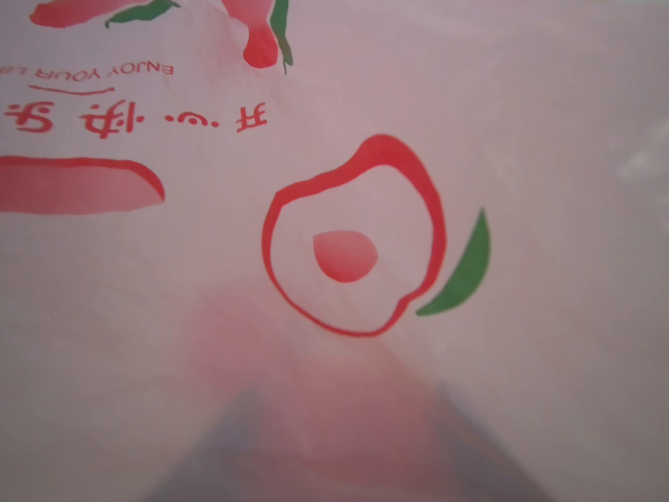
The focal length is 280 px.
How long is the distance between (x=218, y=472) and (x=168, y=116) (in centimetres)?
15.0

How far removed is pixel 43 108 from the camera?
0.142 meters

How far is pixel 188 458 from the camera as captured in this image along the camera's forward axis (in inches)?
7.08

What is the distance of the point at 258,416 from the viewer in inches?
7.44

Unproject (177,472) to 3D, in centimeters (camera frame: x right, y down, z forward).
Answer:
(-9.3, 12.3, 17.6)

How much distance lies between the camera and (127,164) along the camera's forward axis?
0.144 meters

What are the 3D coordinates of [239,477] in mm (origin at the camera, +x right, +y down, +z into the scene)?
(-27, 60, 83)

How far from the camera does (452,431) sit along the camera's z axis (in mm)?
81

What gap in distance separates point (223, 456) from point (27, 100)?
186 mm

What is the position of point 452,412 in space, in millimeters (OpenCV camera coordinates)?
(34, 43, 81)

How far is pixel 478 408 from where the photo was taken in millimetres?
184

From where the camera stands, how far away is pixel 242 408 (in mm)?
82

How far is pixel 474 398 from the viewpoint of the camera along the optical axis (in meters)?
0.186

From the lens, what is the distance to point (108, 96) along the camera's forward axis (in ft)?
0.530
